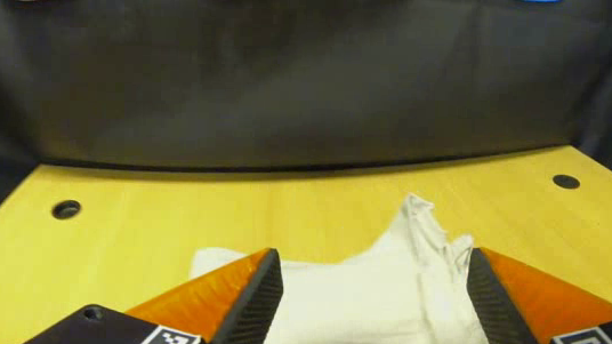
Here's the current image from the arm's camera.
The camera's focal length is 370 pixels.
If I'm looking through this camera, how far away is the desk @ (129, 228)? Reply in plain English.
From the viewpoint of this photo, the desk @ (129, 228) is 48.1 centimetres away.

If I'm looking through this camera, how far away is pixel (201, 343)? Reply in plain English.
From the viewpoint of this photo, pixel (201, 343) is 8.5 centimetres away.

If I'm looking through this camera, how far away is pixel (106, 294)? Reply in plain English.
From the viewpoint of this photo, pixel (106, 294) is 36.8 centimetres away.

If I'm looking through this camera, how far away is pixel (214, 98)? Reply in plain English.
From the viewpoint of this photo, pixel (214, 98) is 50.4 centimetres away.

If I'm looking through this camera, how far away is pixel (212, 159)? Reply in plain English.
From the viewpoint of this photo, pixel (212, 159) is 57.2 centimetres away.

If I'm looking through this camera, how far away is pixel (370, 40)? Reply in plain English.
From the viewpoint of this photo, pixel (370, 40) is 48.0 centimetres away.

